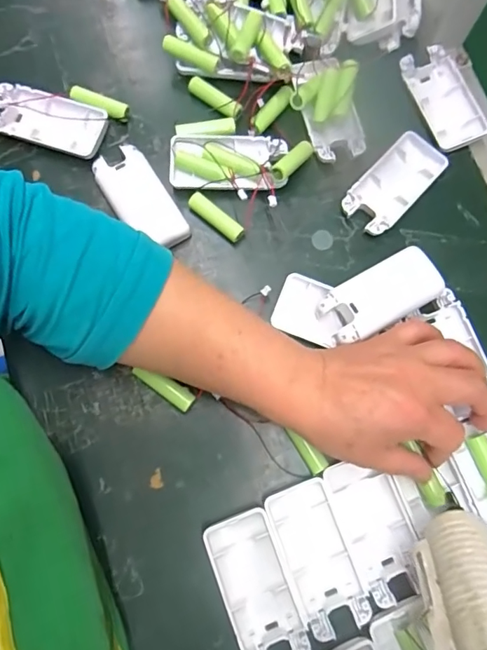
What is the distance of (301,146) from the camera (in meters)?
0.38

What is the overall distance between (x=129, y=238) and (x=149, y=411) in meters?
0.13

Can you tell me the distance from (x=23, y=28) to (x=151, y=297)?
1.020 ft

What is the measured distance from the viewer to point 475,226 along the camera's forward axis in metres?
0.39

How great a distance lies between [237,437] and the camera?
357 millimetres

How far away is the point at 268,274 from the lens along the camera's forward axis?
0.38 metres

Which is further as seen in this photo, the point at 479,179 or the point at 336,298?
the point at 479,179

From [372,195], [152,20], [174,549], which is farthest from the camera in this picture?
[152,20]

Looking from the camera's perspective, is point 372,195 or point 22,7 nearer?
point 372,195

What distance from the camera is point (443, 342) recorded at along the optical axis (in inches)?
12.38

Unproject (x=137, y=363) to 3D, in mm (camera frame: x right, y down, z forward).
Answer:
(-70, 25, 321)

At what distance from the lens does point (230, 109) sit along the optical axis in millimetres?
389

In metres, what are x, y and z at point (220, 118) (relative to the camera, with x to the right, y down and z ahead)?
(-0.019, -0.173, 0.392)

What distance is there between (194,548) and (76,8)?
463mm

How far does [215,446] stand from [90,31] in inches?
14.63

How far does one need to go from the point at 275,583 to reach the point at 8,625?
7.30 inches

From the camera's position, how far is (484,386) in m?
0.31

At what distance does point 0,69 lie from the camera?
412 mm

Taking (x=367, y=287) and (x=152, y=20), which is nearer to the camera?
(x=367, y=287)

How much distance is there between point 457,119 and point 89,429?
38.6 centimetres

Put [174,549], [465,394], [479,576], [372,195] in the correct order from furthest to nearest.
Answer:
1. [372,195]
2. [174,549]
3. [465,394]
4. [479,576]

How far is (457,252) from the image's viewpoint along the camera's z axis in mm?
384

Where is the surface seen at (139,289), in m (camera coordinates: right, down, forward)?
(-0.063, -0.022, 0.294)
